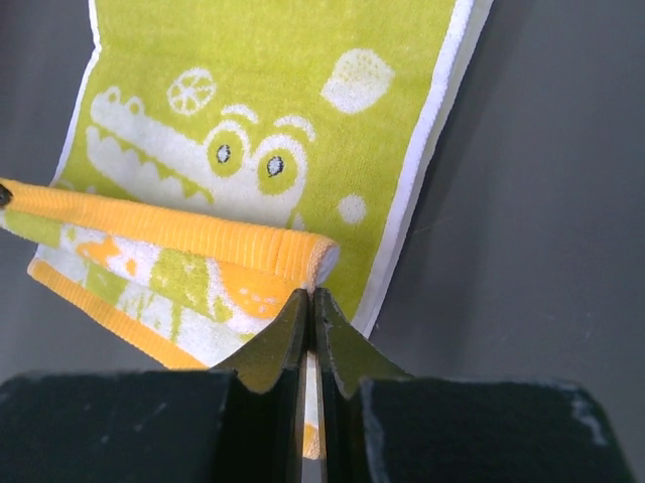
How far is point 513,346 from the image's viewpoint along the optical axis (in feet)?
0.506

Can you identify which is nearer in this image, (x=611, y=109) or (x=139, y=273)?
(x=611, y=109)

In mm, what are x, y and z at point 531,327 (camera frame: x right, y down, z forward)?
(81, 32, 152)

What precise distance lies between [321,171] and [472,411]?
164 millimetres

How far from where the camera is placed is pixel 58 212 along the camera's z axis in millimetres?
225

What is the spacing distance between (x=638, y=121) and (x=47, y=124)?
0.365m

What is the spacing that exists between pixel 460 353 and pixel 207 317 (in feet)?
0.399

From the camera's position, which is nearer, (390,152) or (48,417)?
(48,417)

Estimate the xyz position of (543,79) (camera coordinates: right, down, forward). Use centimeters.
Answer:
(9.1, -6.8, 16.0)

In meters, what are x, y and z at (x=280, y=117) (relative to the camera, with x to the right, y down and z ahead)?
(-0.021, -0.065, 0.200)

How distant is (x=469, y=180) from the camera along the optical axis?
6.61 inches

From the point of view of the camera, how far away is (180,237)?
0.603 feet

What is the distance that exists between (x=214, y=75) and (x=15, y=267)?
0.714ft

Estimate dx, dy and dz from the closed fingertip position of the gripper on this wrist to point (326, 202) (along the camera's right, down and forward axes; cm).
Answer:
(0.5, -4.0, 3.6)

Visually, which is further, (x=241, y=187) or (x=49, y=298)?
(x=49, y=298)

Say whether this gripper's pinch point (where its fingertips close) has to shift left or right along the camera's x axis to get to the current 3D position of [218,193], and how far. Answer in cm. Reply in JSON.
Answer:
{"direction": "left", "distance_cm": 5.3}

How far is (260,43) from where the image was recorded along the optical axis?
0.680 ft

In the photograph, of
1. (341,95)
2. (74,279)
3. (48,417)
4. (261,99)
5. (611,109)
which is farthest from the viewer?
(74,279)

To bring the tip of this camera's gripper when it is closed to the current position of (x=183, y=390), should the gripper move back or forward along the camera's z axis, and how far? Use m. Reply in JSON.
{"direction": "back", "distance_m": 0.117}

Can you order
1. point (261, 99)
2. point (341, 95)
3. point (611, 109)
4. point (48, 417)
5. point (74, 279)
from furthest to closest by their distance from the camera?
point (74, 279) > point (261, 99) > point (341, 95) > point (611, 109) > point (48, 417)

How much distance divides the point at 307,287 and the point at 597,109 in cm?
13.1

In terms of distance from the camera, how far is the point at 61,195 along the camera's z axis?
0.226 m

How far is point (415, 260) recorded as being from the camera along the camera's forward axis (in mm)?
174

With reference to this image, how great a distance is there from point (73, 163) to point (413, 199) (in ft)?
0.777

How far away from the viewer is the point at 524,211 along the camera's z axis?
15.8cm

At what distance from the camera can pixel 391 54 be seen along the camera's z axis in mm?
176

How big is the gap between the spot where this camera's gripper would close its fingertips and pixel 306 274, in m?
0.009
